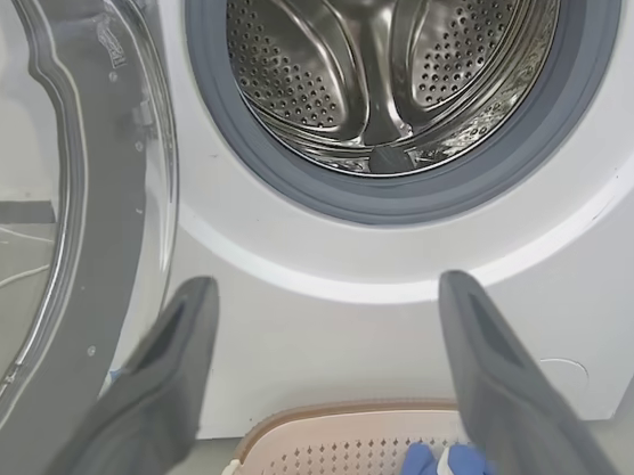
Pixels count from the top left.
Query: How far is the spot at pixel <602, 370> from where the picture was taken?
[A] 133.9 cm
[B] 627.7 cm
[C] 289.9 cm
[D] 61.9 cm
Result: D
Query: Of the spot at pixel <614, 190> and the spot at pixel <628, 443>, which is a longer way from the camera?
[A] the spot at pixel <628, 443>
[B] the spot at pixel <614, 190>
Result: A
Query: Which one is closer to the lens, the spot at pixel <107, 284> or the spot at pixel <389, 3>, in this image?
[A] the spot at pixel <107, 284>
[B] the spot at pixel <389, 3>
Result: A
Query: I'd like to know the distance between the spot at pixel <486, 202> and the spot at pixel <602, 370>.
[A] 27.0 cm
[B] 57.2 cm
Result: A
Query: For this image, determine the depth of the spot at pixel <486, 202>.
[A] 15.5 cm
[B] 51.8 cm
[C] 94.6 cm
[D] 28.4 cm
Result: B
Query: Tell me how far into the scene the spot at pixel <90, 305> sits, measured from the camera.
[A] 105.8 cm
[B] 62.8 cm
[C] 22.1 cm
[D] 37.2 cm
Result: D
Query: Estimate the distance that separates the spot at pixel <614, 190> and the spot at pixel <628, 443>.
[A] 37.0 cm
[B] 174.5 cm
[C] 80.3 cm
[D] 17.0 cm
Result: A
